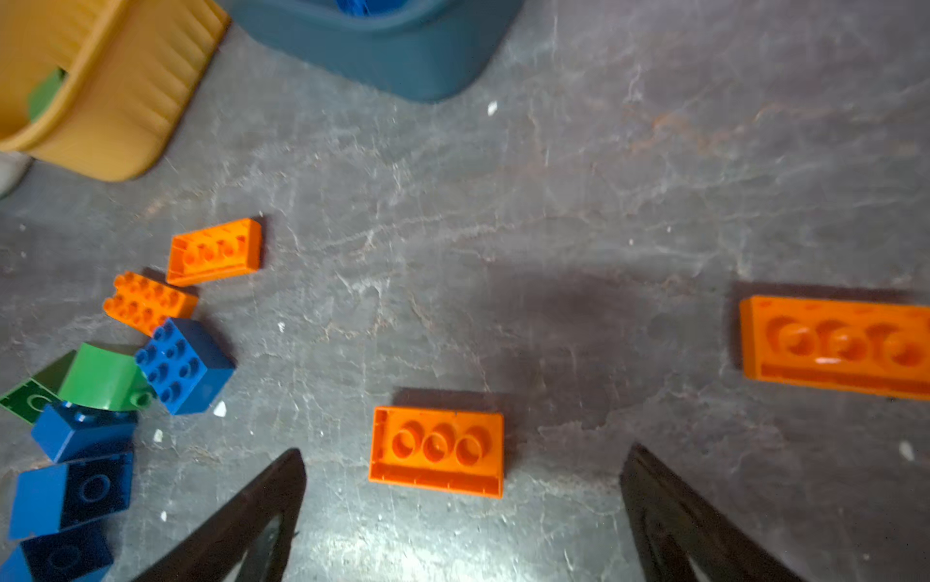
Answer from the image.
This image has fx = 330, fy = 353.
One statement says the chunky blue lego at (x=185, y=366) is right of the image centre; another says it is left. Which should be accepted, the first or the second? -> the second
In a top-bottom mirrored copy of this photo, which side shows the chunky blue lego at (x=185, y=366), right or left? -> left
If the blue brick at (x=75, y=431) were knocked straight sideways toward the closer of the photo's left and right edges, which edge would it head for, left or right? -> left
